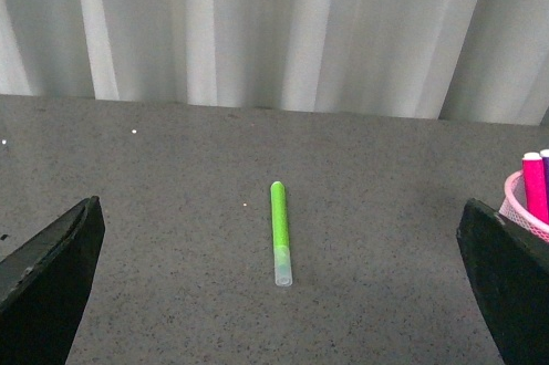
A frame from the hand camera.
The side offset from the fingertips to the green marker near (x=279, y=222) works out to 36 millimetres to the right.
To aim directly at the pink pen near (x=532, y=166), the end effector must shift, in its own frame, down.
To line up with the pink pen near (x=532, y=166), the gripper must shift right.
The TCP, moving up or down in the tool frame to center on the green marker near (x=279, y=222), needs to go 249 millimetres down.
